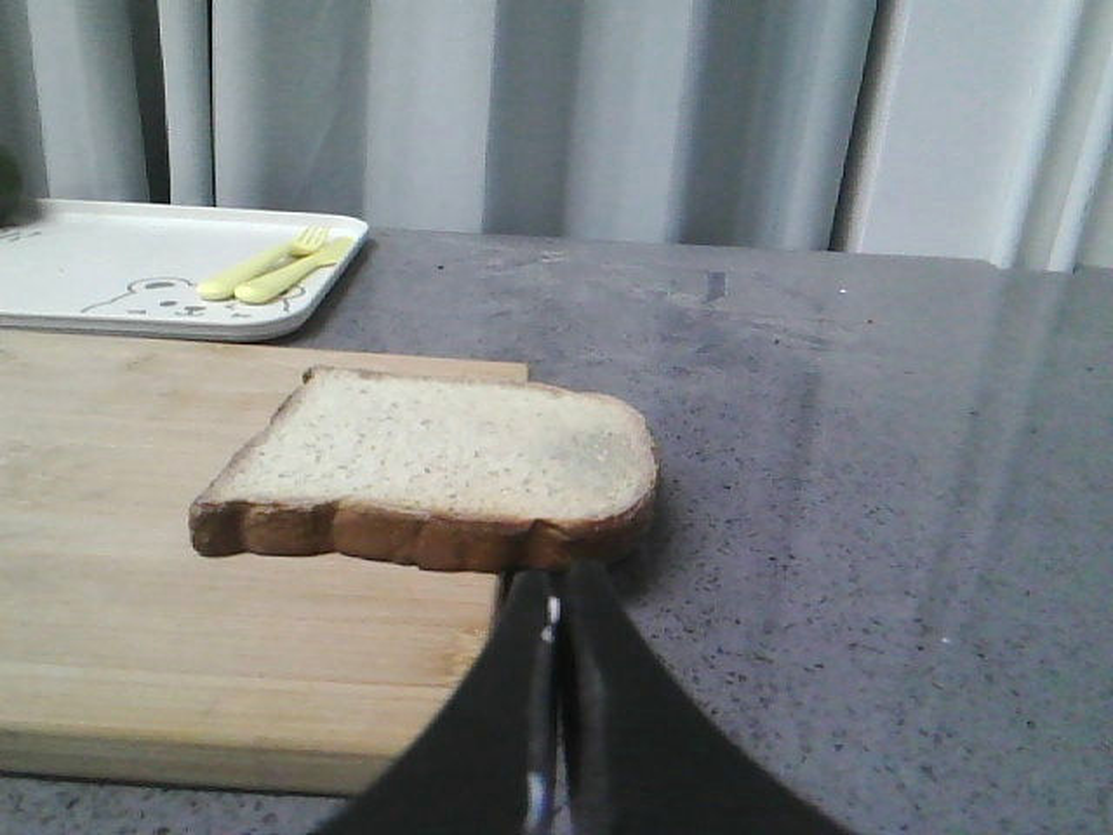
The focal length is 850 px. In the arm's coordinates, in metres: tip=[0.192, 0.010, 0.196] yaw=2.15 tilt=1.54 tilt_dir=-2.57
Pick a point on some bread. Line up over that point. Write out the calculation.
Bread: at (414, 470)
Where the gripper would land: below the picture
Gap right in the picture ≈ -0.046 m
Gap up in the picture ≈ 0.149 m
Picture right, in the arm's axes = (cos(yaw), sin(yaw)) = (cos(2.15), sin(2.15)) = (-0.547, 0.837)
Picture up, in the arm's axes = (-sin(yaw), cos(yaw)) = (-0.837, -0.547)
Move = gap right × picture right + gap up × picture up = -0.046 × (-0.547, 0.837) + 0.149 × (-0.837, -0.547) = (-0.100, -0.120) m
New position = tip + move = (0.192, 0.010) + (-0.100, -0.120) = (0.092, -0.110) m
Length of the move = √((-0.100)² + (-0.120)²) = 0.156 m
Lined up before the move (within 0.02 m)? 0.156 ≥ 0.02, so no
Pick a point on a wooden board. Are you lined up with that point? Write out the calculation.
Wooden board: at (160, 661)
Where the gripper would land: below the picture
Gap right in the picture ≈ -0.098 m
Gap up in the picture ≈ 0.076 m
Picture right, in the arm's axes = (cos(yaw), sin(yaw)) = (cos(2.15), sin(2.15)) = (-0.547, 0.837)
Picture up, in the arm's axes = (-sin(yaw), cos(yaw)) = (-0.837, -0.547)
Move = gap right × picture right + gap up × picture up = -0.098 × (-0.547, 0.837) + 0.076 × (-0.837, -0.547) = (-0.010, -0.124) m
New position = tip + move = (0.192, 0.010) + (-0.010, -0.124) = (0.182, -0.114) m
Length of the move = √((-0.010)² + (-0.124)²) = 0.124 m
Lined up (within 0.02 m)? 0.124 ≥ 0.02, so no
